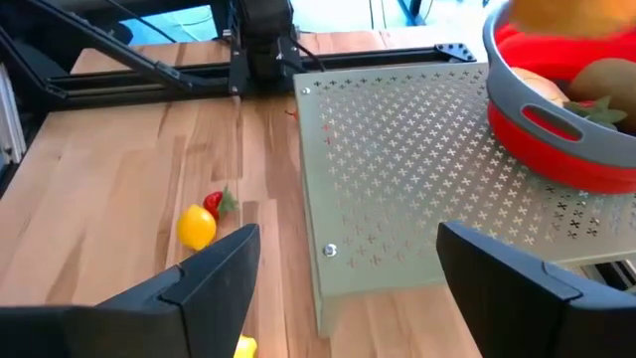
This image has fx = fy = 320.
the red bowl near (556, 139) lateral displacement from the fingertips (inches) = 4.6 to the right
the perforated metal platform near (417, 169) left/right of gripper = right
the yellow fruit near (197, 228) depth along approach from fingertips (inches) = 8.8
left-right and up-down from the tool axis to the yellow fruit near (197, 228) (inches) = 6.1 to the left; 4.9 down
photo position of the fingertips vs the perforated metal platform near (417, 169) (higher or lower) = lower
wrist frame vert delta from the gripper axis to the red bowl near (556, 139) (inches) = 0.5 up
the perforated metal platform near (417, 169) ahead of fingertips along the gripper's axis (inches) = 6.0
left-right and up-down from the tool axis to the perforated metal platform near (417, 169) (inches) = 2.6 to the right; 1.2 down
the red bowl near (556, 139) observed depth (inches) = 6.9
